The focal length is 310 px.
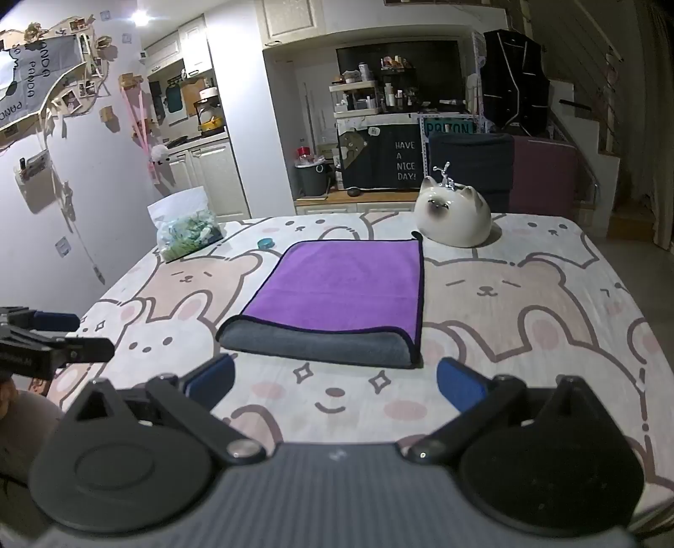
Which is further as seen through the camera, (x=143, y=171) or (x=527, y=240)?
(x=143, y=171)

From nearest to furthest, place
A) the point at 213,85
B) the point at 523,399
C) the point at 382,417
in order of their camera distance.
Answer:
the point at 523,399, the point at 382,417, the point at 213,85

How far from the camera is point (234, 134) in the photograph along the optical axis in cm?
214.6

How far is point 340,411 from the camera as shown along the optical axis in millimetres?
345

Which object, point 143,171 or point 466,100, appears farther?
point 466,100

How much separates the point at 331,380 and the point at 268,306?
193mm

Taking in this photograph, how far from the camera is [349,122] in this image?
6.679 ft

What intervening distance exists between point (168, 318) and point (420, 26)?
213.3 cm

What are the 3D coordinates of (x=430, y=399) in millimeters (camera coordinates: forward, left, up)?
(336, -108, -132)

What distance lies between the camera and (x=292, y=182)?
2354 millimetres

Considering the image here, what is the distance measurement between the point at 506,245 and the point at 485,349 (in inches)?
11.65

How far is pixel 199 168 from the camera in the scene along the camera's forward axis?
7.922 feet

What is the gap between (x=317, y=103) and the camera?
229.5 cm

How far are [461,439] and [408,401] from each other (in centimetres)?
30.5

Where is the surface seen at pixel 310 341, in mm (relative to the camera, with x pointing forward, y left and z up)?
(424, 37, -75)

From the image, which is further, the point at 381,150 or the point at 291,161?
the point at 291,161

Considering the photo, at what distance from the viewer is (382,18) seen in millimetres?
1419

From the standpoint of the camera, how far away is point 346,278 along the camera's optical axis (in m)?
0.557

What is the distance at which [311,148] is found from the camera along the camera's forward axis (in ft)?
8.169

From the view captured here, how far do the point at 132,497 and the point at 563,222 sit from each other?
857mm

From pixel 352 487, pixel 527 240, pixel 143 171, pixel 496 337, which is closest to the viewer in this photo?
pixel 352 487

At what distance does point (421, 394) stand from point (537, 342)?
186mm

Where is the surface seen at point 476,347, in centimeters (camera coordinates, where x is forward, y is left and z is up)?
(38.6, -18.6, -8.2)
